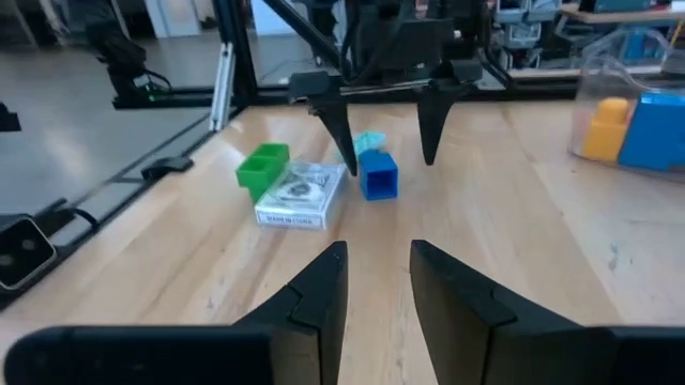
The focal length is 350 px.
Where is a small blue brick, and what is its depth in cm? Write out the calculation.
Pixel: (379, 180)
Edges: (377, 149), (379, 199)
Size in the image = sqrt((379 - 377)^2 + (199 - 149)^2) = 50 px
Real size ≈ 5.2 cm
Distance = focal length * real size / size in the image = 350 * 5.2 / 50 = 36.4 cm
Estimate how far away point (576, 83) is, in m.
0.537
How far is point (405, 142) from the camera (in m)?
0.440
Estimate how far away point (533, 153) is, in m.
0.390
